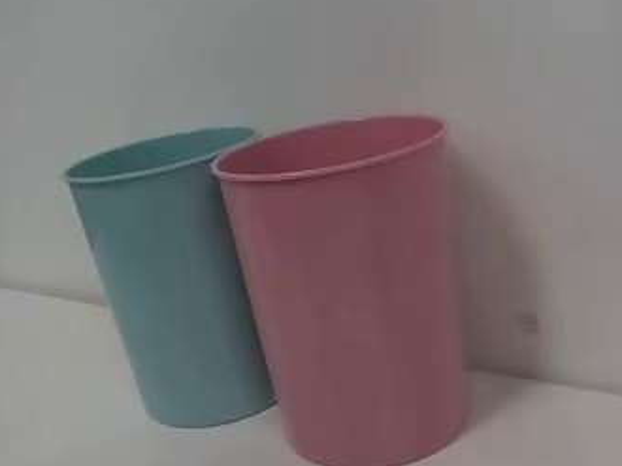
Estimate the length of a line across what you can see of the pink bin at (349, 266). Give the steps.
True size ≈ 14.3 cm
Opposite edges: (254, 313), (454, 278)
Size in pixels = sqrt((454 - 254)^2 + (313 - 278)^2) = 203 px
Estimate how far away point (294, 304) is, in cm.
49.5
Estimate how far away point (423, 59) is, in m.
0.546
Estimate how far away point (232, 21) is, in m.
0.631
